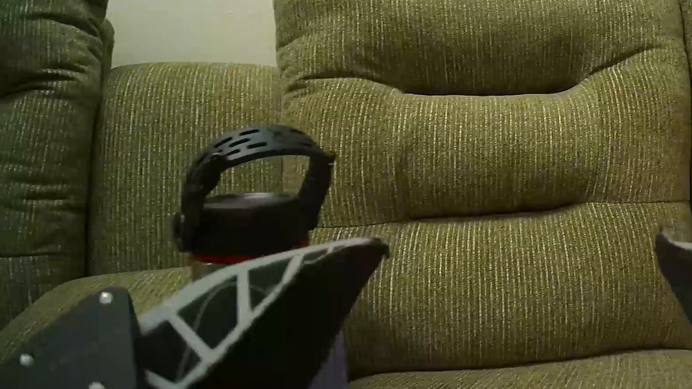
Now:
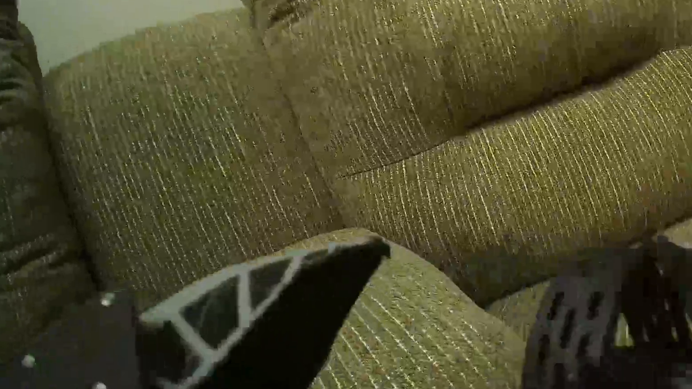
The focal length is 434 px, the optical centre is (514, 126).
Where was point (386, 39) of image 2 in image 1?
[361, 129]
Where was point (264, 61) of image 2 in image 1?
[274, 117]
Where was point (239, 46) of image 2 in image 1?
[261, 99]
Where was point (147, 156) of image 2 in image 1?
[160, 158]
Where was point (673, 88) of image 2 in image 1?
[588, 236]
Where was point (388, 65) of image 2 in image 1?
[355, 149]
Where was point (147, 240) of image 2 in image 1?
[135, 220]
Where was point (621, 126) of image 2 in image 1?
[529, 256]
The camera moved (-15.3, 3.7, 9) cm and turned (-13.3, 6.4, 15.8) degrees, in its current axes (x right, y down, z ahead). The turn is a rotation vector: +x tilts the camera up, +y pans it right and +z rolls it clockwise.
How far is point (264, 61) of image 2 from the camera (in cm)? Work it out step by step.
Match in image 1: (274, 117)
Lens distortion: too large to triangulate
Depth by eye ≈ 57.1 cm
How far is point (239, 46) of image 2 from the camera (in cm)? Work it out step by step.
Match in image 1: (261, 99)
Lens distortion: too large to triangulate
Depth by eye ≈ 56.1 cm
